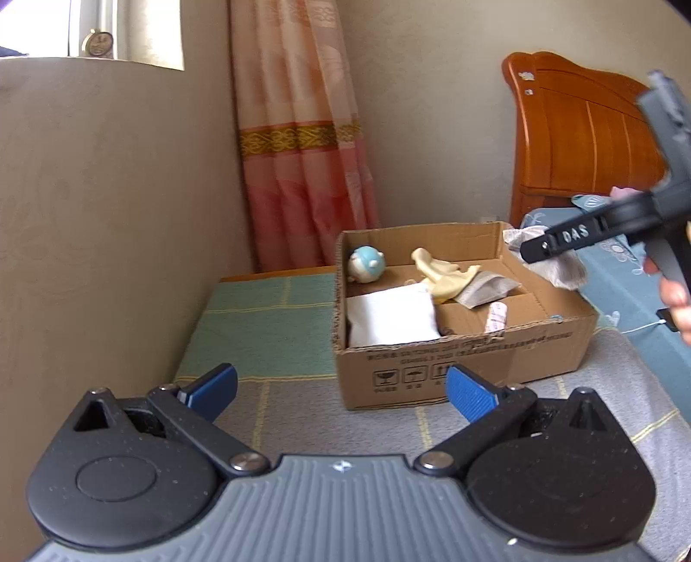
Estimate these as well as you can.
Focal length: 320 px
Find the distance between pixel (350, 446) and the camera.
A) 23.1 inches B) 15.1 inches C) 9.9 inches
C
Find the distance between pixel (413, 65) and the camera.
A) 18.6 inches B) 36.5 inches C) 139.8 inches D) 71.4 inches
B
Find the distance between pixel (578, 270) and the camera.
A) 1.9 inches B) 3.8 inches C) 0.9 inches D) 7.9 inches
D
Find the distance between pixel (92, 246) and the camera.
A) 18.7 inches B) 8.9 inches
B
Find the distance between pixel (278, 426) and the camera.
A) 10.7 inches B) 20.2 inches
A
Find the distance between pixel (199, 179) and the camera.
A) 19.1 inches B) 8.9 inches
A
